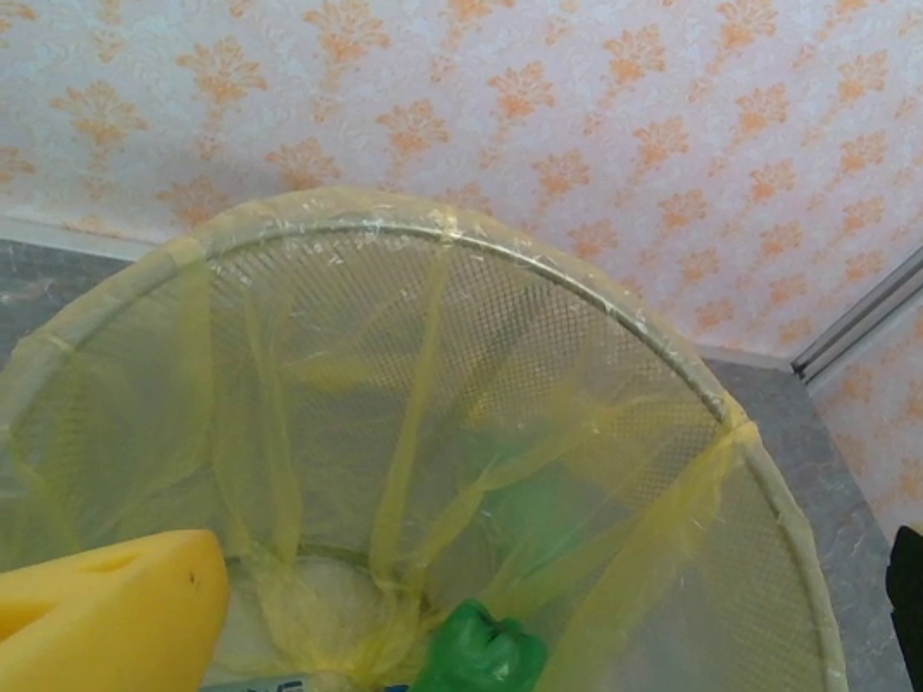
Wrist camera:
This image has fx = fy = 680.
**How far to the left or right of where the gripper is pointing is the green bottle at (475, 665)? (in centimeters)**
3.9 centimeters left

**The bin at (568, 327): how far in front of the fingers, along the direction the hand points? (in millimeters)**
206 millimeters

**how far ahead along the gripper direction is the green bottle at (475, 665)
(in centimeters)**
16.3 centimeters

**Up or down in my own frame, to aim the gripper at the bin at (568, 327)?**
down

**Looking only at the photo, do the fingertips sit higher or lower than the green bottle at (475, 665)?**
higher

